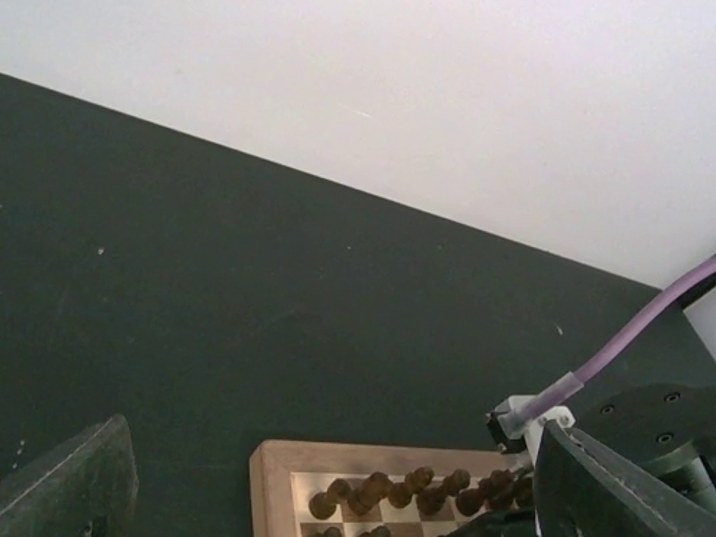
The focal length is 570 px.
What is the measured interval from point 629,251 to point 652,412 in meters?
0.71

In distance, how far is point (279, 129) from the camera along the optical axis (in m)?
0.65

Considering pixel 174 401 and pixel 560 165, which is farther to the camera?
pixel 560 165

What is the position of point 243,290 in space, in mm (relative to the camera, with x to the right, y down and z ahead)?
(-101, 19, 490)

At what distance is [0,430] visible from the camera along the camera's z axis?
1.068 feet

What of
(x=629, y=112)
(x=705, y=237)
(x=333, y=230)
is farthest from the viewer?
(x=705, y=237)

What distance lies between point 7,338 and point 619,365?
25.53 inches

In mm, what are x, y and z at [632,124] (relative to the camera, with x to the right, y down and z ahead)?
(336, -177, 696)

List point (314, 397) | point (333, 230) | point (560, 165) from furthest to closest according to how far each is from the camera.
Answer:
point (560, 165) > point (333, 230) > point (314, 397)

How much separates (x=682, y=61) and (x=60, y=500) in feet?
2.45

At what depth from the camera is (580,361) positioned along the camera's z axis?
65.9 centimetres

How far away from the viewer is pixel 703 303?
3.022 feet

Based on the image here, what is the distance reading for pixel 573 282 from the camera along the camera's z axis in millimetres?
777

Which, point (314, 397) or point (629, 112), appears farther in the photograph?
point (629, 112)

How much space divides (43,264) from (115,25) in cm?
26.7

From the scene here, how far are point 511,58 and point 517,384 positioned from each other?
34.8 centimetres

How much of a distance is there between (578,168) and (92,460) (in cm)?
75.2

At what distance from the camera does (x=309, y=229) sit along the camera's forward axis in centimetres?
59.0

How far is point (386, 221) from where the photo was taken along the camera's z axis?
667 millimetres

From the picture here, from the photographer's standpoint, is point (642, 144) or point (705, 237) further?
point (705, 237)

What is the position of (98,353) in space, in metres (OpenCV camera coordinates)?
(-0.183, 0.060, 0.387)

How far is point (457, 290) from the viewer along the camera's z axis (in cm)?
63.9

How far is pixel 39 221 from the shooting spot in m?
0.44
